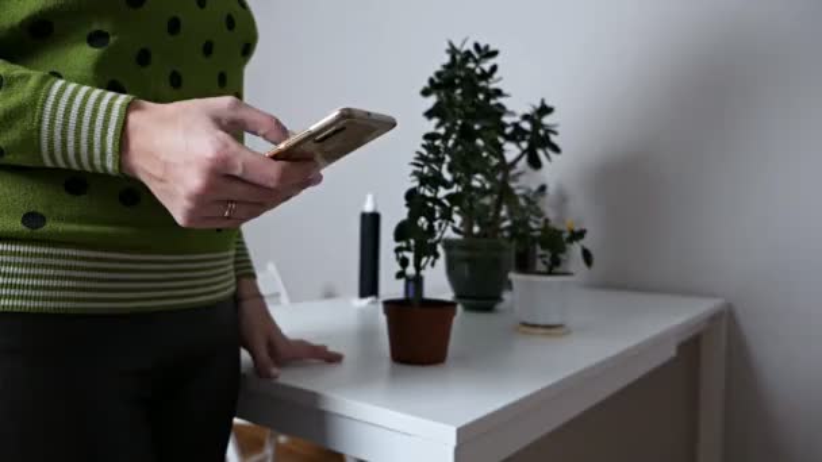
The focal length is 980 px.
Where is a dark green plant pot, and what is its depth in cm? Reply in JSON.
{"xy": [477, 270], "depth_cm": 173.4}
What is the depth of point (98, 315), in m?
1.031
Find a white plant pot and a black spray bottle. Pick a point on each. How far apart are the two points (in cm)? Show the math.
White plant pot: pixel (542, 299), depth ≈ 150.1 cm
Black spray bottle: pixel (369, 249), depth ≈ 199.2 cm
Offset in the image plane ≈ 29.3 cm
Depth offset = 199.2 − 150.1 = 49.1 cm
Distance = √(offset in the image plane² + depth offset²) = √(29.3² + 49.1²) = 57.2 cm
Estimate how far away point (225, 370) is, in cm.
115.6
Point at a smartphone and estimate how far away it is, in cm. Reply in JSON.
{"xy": [334, 137], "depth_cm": 97.4}
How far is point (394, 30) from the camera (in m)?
2.525
